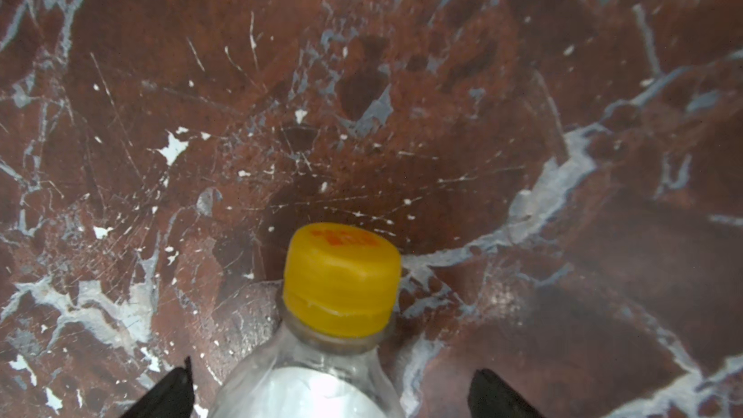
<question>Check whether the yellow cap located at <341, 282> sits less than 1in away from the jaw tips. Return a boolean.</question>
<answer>False</answer>
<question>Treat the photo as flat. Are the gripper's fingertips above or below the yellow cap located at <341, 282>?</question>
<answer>Below</answer>
